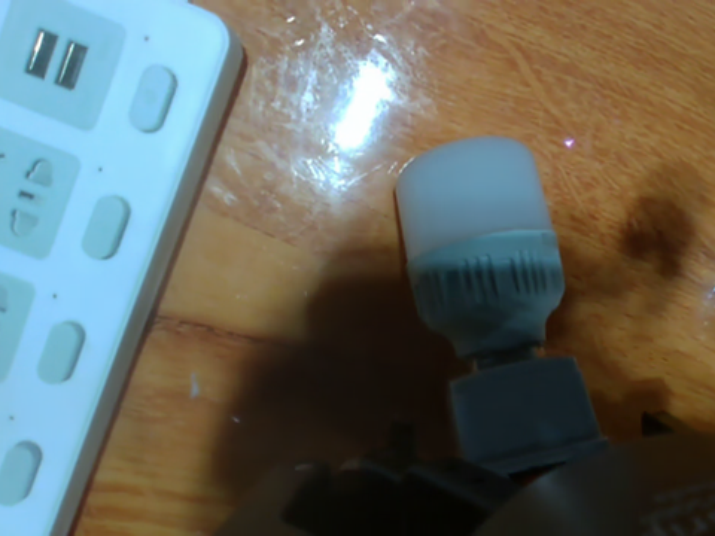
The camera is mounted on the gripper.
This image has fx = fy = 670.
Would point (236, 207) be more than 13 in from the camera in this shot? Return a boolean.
False
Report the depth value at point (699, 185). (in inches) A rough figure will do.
Roughly 10 in
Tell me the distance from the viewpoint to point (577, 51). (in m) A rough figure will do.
Roughly 0.24 m
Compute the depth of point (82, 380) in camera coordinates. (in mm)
Roughly 221 mm
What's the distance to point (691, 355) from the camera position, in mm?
Roughly 255 mm
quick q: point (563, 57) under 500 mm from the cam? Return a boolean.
True
